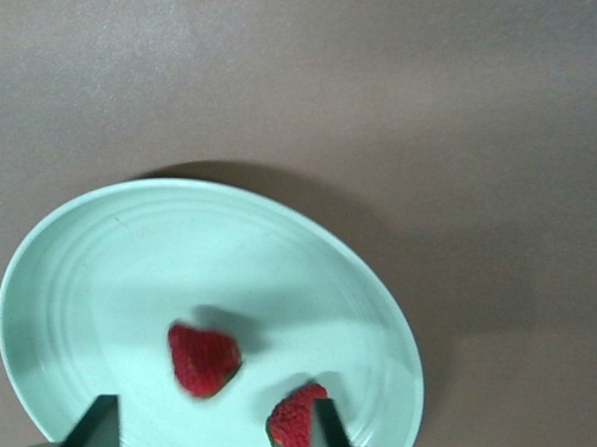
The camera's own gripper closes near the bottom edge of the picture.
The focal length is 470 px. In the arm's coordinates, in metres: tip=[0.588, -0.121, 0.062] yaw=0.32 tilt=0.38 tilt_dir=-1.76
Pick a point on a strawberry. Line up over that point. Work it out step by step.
Strawberry: at (205, 355)
Going straight down, the gripper lands at: (248, 335)
Gap right in the image: about -0.017 m
Gap up in the image: about 0.000 m
Image right, in the arm's axes = (cos(yaw), sin(yaw)) = (cos(0.32), sin(0.32)) = (0.949, 0.315)
Image up, in the arm's axes = (-sin(yaw), cos(yaw)) = (-0.315, 0.949)
Move = gap right * image right + gap up * image up = -0.017 * (0.949, 0.315) + 0.000 * (-0.315, 0.949) = (-0.016, -0.005) m
Target = tip + move = (0.588, -0.121) + (-0.016, -0.005) = (0.572, -0.126) m
Length of the move = sqrt((-0.016)^2 + (-0.005)^2) = 0.017 m
Lined up to begin with (within 0.02 m)? 0.017 < 0.02, so yes
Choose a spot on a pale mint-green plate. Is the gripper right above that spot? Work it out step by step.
Pale mint-green plate: at (138, 255)
Going straight down, the gripper lands at: (248, 335)
Gap right in the image: about -0.051 m
Gap up in the image: about 0.039 m
Image right, in the arm's axes = (cos(yaw), sin(yaw)) = (cos(0.32), sin(0.32)) = (0.949, 0.315)
Image up, in the arm's axes = (-sin(yaw), cos(yaw)) = (-0.315, 0.949)
Move = gap right * image right + gap up * image up = -0.051 * (0.949, 0.315) + 0.039 * (-0.315, 0.949) = (-0.061, 0.021) m
Target = tip + move = (0.588, -0.121) + (-0.061, 0.021) = (0.527, -0.100) m
Length of the move = sqrt((-0.061)^2 + 0.021^2) = 0.065 m
Lined up (within 0.02 m)? 0.065 >= 0.02, so no
